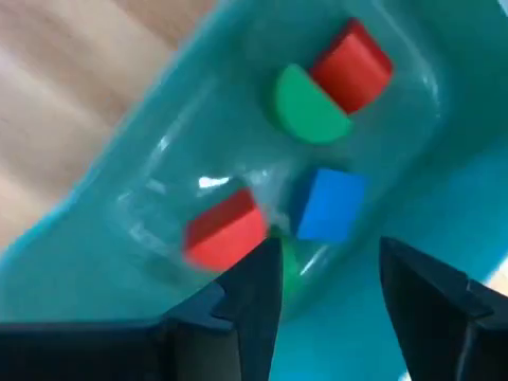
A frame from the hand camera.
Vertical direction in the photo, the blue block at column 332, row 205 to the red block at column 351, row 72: up.
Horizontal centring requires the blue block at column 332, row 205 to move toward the left.
